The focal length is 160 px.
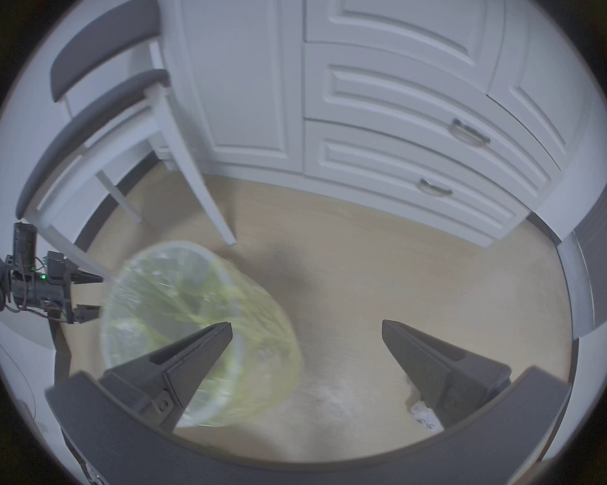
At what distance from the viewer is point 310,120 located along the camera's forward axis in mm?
356

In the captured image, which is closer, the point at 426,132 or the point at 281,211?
the point at 426,132

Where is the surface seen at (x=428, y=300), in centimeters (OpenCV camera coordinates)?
(34.7, 16.0, 37.6)

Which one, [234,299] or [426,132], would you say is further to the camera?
[426,132]

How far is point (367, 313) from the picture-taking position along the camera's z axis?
0.367 metres

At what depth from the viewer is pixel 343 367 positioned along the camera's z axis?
0.993 feet

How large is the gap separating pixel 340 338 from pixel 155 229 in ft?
2.380

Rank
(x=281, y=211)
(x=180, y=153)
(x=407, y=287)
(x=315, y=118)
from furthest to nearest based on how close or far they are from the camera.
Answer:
(x=281, y=211)
(x=407, y=287)
(x=315, y=118)
(x=180, y=153)

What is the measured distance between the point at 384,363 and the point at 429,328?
157mm

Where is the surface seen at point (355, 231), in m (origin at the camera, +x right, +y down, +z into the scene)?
(0.162, -0.036, 0.495)

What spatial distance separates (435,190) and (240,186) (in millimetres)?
679

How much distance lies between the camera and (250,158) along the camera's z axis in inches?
20.15

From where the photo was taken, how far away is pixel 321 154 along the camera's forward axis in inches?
17.11

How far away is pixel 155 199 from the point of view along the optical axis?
58.6cm

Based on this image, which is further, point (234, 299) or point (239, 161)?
point (239, 161)

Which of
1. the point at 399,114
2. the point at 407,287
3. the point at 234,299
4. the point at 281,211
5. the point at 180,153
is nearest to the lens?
the point at 234,299

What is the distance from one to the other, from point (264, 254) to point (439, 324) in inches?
20.87

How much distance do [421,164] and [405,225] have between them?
22.3 centimetres

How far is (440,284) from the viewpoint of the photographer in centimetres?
39.8

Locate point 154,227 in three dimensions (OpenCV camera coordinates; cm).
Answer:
(-58.3, -6.1, 50.0)

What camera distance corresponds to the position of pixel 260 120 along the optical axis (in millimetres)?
387

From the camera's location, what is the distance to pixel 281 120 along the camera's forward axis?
0.376 metres

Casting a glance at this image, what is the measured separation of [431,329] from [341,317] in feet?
0.828
